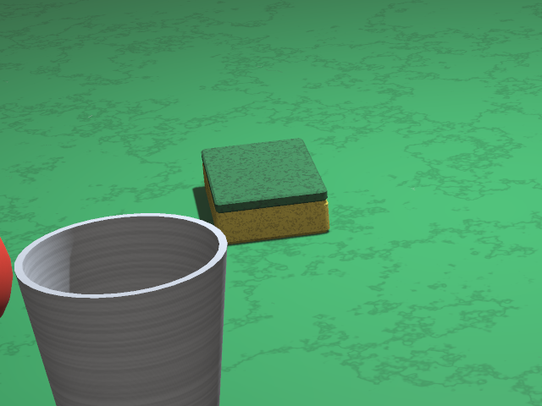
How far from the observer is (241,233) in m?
0.782

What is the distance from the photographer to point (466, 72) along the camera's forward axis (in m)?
1.045

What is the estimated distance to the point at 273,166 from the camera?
2.696 feet

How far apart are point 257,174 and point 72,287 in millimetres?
240

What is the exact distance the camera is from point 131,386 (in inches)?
21.19

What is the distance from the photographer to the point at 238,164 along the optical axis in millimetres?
829

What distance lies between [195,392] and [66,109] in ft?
1.693

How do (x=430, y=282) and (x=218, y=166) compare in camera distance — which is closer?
(x=430, y=282)

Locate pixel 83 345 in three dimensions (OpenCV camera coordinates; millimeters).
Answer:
(-67, 51, 532)

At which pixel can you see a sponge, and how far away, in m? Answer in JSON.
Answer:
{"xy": [265, 190], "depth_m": 0.787}

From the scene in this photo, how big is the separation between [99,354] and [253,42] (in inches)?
25.96

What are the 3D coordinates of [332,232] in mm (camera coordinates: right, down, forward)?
(32, 15, 790)

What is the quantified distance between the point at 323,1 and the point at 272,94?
0.264 m

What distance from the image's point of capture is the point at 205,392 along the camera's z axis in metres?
0.558

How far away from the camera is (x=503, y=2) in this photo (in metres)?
1.220

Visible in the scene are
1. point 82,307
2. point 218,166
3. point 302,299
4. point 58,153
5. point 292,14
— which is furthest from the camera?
point 292,14

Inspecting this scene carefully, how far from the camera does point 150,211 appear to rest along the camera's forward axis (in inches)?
33.05

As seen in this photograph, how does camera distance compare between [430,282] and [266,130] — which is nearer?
[430,282]
